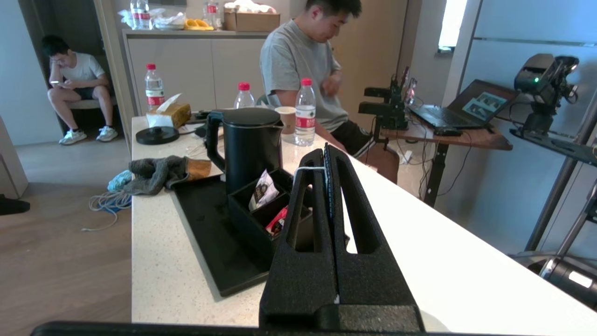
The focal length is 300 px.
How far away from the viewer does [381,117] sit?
1376mm

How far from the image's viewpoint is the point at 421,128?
4.401 ft

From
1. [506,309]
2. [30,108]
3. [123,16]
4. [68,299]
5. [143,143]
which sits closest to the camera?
[506,309]

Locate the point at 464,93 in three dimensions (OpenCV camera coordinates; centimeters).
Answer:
(85.0, -40.3, 156.2)

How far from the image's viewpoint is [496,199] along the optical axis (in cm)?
158.5

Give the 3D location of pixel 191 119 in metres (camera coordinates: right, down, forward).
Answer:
(-0.432, -0.202, 1.184)

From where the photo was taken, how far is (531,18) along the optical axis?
54.05 inches

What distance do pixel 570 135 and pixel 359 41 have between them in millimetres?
1953

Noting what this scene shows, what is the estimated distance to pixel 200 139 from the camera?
102.1 centimetres

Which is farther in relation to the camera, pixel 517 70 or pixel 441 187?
pixel 441 187

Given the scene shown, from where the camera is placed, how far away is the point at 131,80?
2.02 m

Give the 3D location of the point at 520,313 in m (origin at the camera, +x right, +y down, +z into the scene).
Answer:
(0.310, 0.201, 0.424)

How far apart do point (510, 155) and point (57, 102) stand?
3847 millimetres

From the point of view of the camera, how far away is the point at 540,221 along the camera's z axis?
1.40 metres

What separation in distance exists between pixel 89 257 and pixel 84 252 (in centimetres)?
7.1

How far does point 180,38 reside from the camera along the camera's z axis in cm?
200.4

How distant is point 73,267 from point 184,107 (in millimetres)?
1184

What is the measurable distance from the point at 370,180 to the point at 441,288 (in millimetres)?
353

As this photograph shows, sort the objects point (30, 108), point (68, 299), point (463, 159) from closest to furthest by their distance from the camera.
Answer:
point (68, 299) < point (463, 159) < point (30, 108)

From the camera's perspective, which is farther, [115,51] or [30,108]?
[30,108]

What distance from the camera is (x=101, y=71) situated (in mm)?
3119

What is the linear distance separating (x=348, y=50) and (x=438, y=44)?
134.5cm

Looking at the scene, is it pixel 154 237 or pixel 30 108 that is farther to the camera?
pixel 30 108
